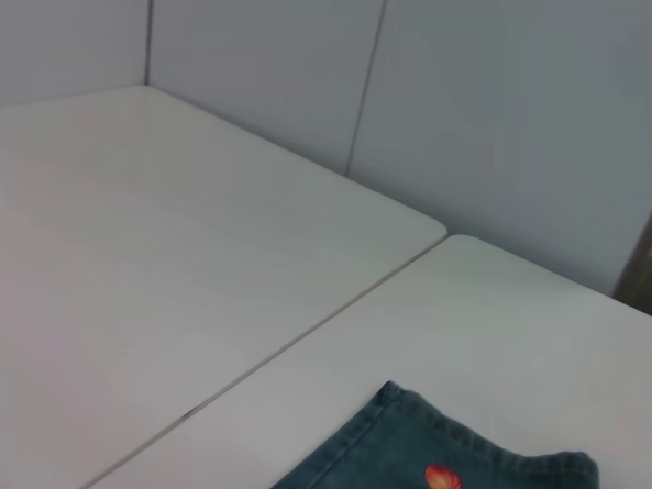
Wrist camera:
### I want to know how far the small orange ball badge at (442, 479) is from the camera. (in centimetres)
Somewhere near 50.1 centimetres.

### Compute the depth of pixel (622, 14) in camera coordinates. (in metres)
Pixel (622, 14) sits about 0.717 metres away.

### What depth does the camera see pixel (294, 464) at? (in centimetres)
Approximately 49.3 centimetres.

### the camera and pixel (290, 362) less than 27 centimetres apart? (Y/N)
N

